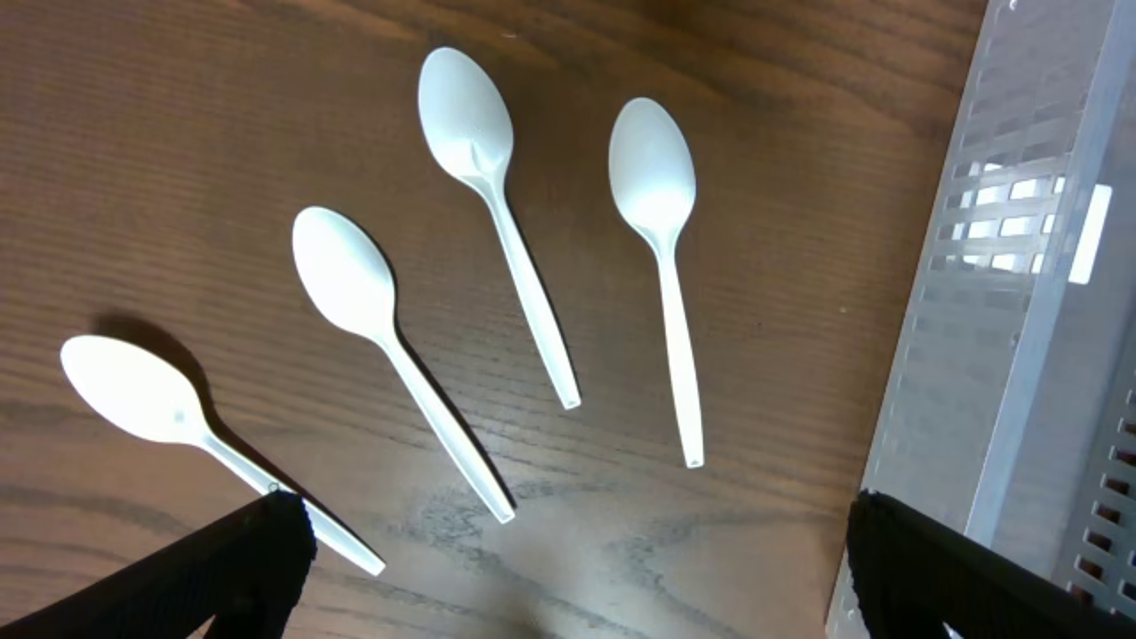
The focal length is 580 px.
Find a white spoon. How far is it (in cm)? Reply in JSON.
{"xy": [648, 153], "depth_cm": 25.2}
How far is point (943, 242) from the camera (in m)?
0.25
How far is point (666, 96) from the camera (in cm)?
25.5
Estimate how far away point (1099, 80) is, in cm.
18.1
